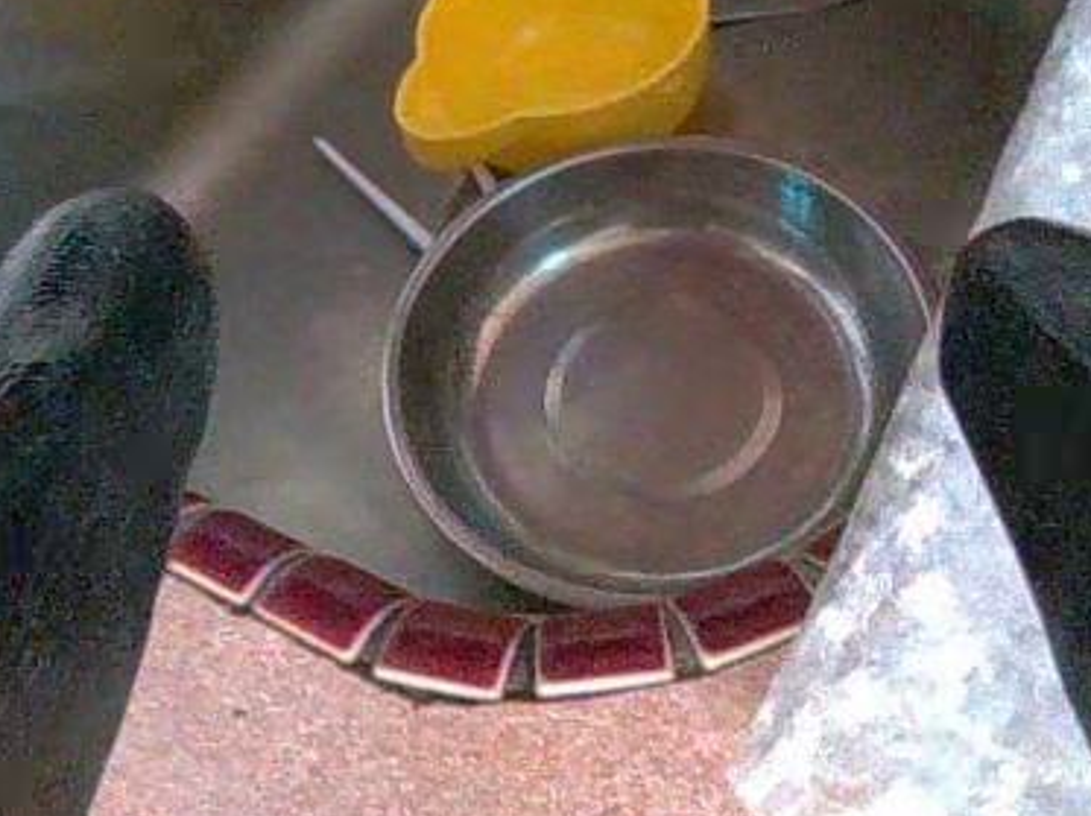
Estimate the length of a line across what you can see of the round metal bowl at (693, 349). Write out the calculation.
Physical size ≈ 15.6 cm
Edges: (395, 454), (914, 272)
Size in pixels = √((914 − 395)² + (454 − 272)²) = 550 px
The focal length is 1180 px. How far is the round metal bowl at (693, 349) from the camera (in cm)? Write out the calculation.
Depth = focal length × physical size ÷ size in pixels = 1180 × 15.6 ÷ 550 = 33.5 cm
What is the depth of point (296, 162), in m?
0.445
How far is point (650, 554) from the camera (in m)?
0.328
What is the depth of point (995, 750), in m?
0.105
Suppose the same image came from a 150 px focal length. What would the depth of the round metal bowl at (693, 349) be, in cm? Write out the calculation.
Depth = focal length × physical size ÷ size in pixels = 150 × 15.6 ÷ 550 = 4.3 cm
